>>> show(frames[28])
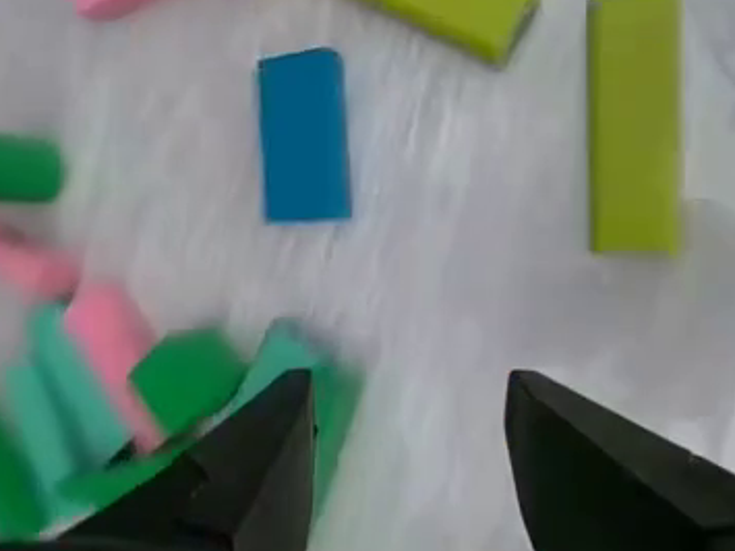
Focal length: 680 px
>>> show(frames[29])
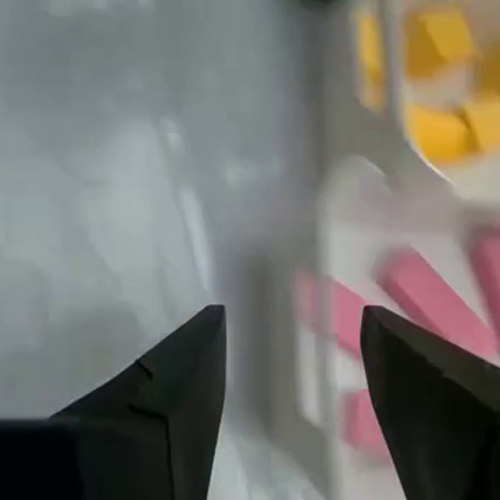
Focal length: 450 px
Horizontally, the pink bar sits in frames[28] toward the left.
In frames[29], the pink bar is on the right.
